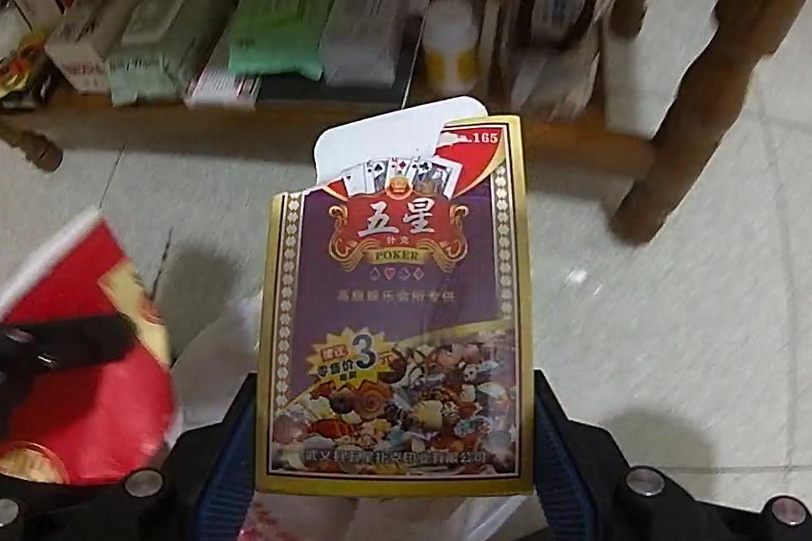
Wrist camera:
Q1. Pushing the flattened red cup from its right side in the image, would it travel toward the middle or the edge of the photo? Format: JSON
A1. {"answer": "the edge"}

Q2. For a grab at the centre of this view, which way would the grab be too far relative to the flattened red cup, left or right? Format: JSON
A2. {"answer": "right"}

